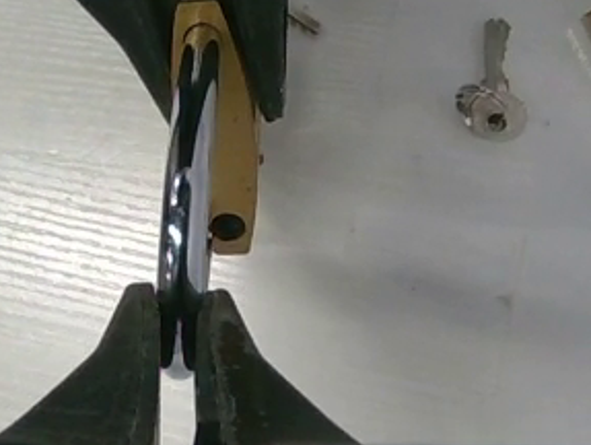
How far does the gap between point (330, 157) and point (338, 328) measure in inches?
1.94

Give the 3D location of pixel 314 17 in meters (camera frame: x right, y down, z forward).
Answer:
(0.005, -0.060, 0.238)

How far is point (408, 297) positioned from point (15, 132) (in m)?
0.127

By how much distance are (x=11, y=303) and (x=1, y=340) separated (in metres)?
0.012

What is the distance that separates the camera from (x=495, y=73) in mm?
234

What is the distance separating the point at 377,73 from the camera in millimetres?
237

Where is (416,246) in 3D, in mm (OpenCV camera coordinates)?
(34, 7, 237)

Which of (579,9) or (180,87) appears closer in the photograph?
(180,87)

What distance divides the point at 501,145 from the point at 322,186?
0.051m

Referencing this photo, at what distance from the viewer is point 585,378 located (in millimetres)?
235

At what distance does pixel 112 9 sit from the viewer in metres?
0.155

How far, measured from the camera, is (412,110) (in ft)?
0.777

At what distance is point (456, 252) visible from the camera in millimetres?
236

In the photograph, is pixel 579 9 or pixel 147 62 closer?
pixel 147 62

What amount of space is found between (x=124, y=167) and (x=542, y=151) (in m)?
0.120

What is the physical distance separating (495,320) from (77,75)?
0.465 feet

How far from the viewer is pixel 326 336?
9.32 inches

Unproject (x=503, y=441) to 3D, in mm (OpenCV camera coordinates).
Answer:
(57, 61, 236)

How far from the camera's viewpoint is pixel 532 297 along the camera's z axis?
0.236 m

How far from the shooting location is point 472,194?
0.236 metres

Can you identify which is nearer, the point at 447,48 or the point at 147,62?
the point at 147,62
